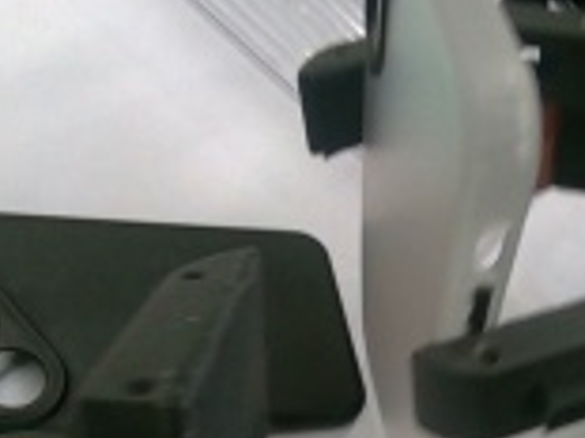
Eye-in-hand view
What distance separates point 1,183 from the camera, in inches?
Approx. 11.4 inches.
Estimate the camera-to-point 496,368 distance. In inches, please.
Approx. 4.8 inches.
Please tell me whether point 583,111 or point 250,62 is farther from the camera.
Point 250,62.
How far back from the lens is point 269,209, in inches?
Approx. 12.8 inches.
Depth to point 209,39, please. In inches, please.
Approx. 14.5 inches.
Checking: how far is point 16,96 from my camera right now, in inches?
Approx. 12.3 inches.
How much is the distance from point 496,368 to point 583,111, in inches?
Approx. 3.7 inches.
